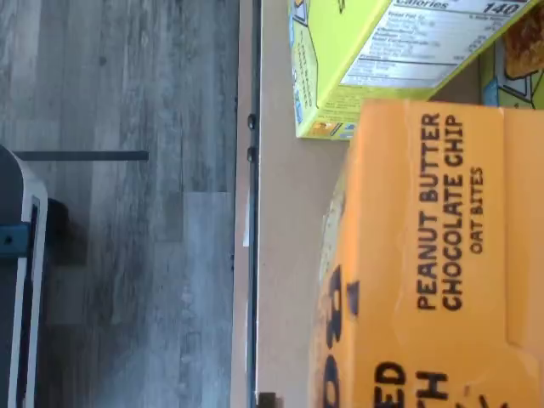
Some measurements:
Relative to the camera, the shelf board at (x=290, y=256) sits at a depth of 26.7cm.
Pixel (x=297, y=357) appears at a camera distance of 25.7cm.
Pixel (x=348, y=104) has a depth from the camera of 23.0cm.
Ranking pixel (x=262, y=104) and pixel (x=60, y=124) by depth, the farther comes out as pixel (x=60, y=124).
